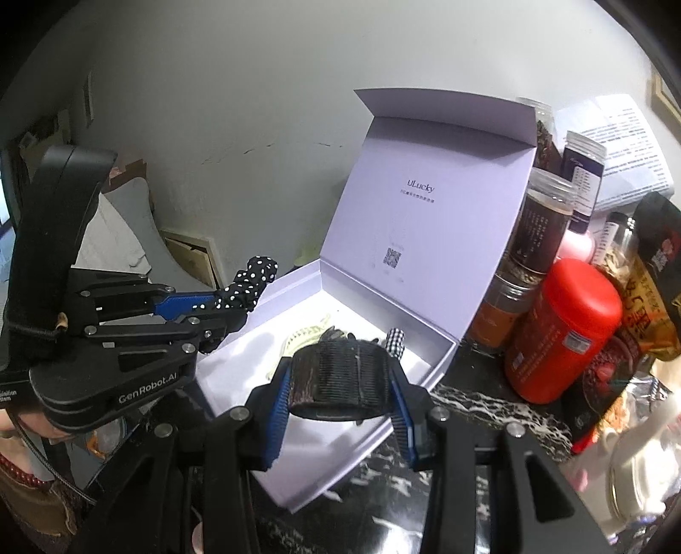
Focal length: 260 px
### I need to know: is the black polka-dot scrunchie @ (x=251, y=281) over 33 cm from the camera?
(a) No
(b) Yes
(a) No

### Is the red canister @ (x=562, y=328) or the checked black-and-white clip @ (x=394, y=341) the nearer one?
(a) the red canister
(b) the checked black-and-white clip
(a) the red canister

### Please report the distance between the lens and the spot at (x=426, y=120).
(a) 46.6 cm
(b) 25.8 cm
(b) 25.8 cm

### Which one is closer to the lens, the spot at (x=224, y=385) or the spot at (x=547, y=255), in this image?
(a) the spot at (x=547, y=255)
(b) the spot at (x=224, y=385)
(a) the spot at (x=547, y=255)

